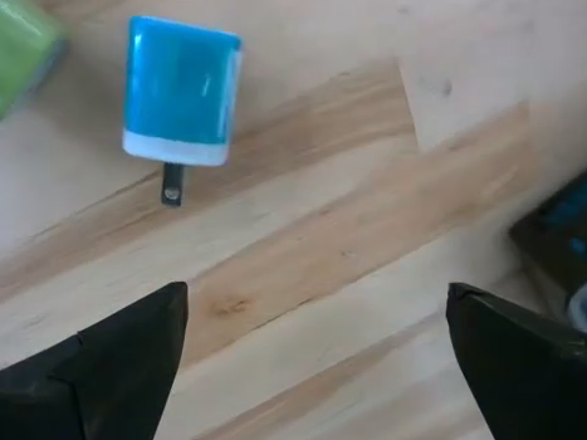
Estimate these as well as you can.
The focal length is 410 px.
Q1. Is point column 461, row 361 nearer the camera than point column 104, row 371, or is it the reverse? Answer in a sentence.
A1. Point column 104, row 371 is the nearer one.

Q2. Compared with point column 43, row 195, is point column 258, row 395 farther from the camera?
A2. yes

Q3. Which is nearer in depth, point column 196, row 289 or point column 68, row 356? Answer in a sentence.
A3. Point column 68, row 356 is nearer.

